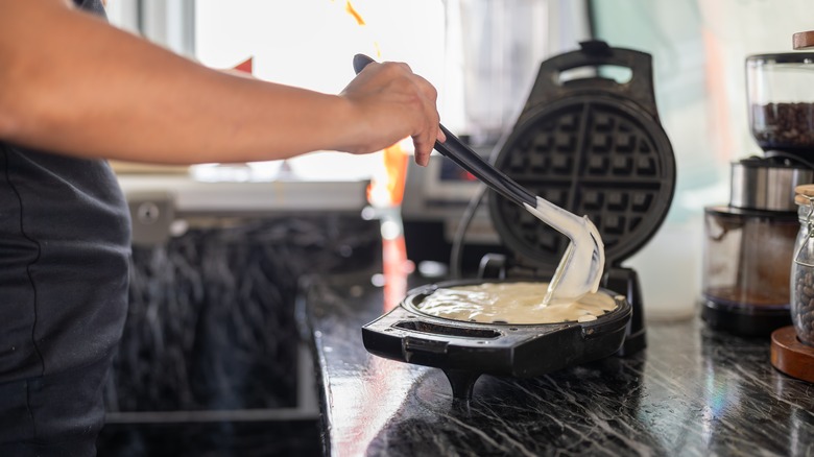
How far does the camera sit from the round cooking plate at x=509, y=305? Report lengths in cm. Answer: 104.1 cm
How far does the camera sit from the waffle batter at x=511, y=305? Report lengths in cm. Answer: 104.0 cm
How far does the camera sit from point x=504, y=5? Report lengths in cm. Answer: 181.1 cm
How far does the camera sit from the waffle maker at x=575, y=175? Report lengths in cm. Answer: 121.7 cm
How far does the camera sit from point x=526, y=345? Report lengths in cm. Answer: 92.0 cm
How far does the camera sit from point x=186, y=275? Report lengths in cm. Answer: 165.0 cm
